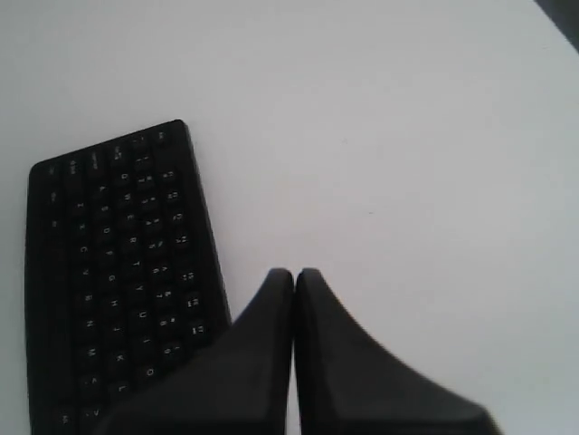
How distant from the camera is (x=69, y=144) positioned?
0.400 meters

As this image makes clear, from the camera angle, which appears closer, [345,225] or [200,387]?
[200,387]

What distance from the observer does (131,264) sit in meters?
0.323

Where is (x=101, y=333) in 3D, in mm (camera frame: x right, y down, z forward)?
(-126, 91, 304)

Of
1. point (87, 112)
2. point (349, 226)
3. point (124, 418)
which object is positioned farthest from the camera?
point (87, 112)

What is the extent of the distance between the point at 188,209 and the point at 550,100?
0.306m

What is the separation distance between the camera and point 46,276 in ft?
1.082

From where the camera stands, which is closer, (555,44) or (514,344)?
(514,344)

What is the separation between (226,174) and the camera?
372mm

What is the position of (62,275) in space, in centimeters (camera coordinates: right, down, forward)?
(-16.4, 5.6, 32.7)

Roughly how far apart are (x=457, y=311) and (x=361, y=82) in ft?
0.678

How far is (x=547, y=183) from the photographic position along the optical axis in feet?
1.115

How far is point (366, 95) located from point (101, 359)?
290 millimetres

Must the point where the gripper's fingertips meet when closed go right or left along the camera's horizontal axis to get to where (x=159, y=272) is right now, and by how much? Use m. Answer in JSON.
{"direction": "left", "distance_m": 0.093}

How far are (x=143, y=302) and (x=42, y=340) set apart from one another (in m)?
0.074

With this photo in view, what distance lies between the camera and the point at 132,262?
32.4 centimetres

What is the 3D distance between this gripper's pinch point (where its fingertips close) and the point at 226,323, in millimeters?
193

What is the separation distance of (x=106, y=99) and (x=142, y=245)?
0.166 m

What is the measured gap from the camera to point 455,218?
0.336 meters

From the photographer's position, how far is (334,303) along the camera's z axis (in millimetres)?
96

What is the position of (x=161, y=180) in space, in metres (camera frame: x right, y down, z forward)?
(-0.100, -0.014, 0.351)

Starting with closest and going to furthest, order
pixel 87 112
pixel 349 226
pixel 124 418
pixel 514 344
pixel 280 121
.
pixel 124 418 → pixel 514 344 → pixel 349 226 → pixel 280 121 → pixel 87 112

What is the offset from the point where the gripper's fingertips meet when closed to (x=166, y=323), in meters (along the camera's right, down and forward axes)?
(-0.084, 0.050, 0.181)

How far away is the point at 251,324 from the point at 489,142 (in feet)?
1.080

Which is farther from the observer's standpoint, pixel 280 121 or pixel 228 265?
pixel 280 121

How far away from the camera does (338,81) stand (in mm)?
400

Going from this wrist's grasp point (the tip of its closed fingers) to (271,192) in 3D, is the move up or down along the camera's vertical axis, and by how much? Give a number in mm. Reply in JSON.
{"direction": "up", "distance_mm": 39}
